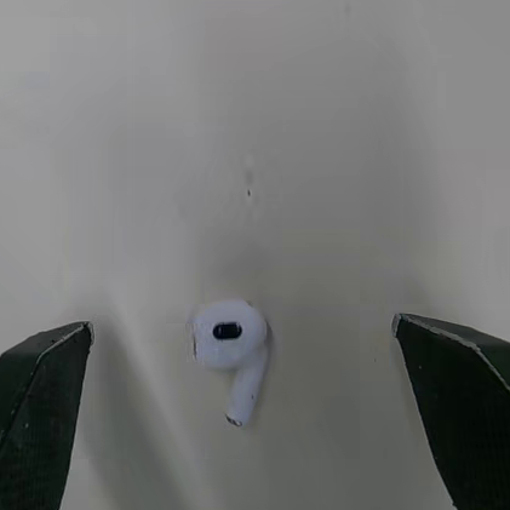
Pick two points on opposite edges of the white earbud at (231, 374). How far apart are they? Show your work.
Real size ≈ 3.1 cm
Edge pixels: (228, 300), (234, 424)
Size in the image = sqrt((234 - 228)^2 + (424 - 300)^2) = 124 px
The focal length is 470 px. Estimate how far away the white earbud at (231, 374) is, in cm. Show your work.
Distance from the camera = focal length * real size / size in the image = 470 * 3.1 / 124 = 11.8 cm
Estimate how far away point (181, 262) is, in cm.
11.0
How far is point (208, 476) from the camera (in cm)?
12.2
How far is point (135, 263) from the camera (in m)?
0.110
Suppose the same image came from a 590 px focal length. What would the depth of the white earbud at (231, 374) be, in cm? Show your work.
Distance from the camera = focal length * real size / size in the image = 590 * 3.1 / 124 = 14.8 cm
